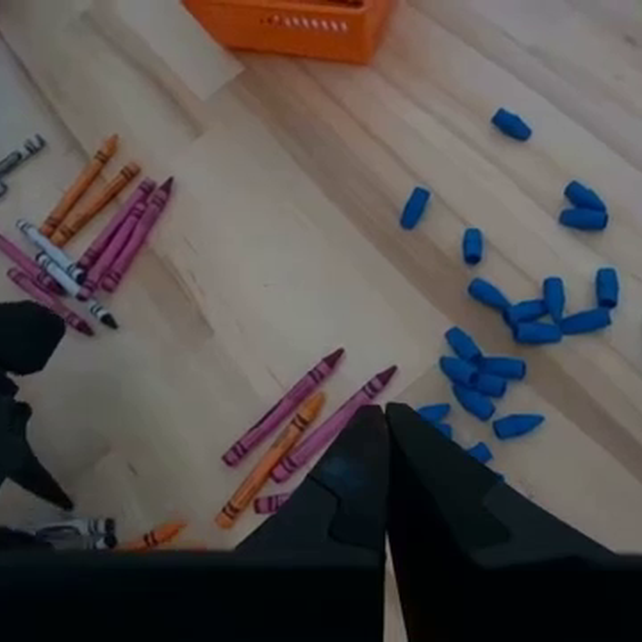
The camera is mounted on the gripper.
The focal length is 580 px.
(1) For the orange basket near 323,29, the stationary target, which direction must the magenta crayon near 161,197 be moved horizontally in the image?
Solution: Right
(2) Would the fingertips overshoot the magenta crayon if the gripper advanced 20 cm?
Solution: No
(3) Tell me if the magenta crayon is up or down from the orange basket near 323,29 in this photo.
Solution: Down
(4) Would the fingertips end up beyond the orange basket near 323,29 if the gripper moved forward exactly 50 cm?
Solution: Yes
